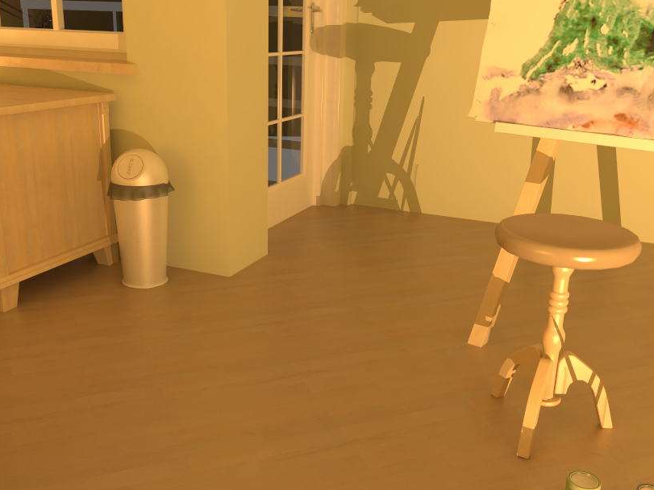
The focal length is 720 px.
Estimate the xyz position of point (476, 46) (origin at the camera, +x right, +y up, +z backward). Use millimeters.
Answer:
(771, 1027, -3687)

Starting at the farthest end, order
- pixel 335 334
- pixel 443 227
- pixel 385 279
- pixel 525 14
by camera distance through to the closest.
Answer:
1. pixel 443 227
2. pixel 385 279
3. pixel 335 334
4. pixel 525 14

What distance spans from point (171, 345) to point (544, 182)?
51.8 inches

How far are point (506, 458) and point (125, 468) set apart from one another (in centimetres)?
93

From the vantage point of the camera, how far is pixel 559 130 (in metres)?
2.13

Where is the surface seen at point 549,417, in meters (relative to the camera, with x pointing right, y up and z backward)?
(0.62, -0.48, -1.97)

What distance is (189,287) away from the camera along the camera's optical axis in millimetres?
2845

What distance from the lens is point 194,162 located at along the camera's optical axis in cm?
289

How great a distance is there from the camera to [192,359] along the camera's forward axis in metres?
2.25

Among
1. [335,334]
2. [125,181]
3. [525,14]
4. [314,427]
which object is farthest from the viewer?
[125,181]

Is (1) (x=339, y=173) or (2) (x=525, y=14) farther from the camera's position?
(1) (x=339, y=173)

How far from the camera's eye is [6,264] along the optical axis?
254 centimetres

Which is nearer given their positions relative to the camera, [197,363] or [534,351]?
[534,351]

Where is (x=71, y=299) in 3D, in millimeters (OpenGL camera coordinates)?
(-960, -204, -2694)

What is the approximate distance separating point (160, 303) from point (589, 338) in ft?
5.09

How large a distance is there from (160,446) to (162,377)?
0.37 m

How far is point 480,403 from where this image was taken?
2038mm

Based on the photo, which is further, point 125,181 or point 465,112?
point 465,112

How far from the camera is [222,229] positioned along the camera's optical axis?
292 centimetres

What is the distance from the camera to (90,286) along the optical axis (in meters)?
2.83

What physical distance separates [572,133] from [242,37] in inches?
53.0

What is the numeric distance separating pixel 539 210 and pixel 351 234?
1.02m

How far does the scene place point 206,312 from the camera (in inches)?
103
